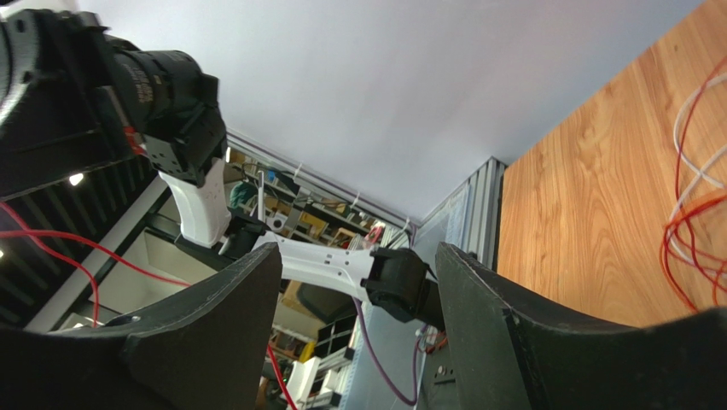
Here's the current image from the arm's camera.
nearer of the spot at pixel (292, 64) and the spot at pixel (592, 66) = spot at pixel (592, 66)
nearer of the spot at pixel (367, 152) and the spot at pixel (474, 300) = spot at pixel (474, 300)
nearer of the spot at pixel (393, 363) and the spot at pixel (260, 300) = spot at pixel (260, 300)
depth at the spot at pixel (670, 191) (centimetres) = 31.9
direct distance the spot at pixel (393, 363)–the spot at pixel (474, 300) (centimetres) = 64.9
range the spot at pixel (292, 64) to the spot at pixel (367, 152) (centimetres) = 23.6
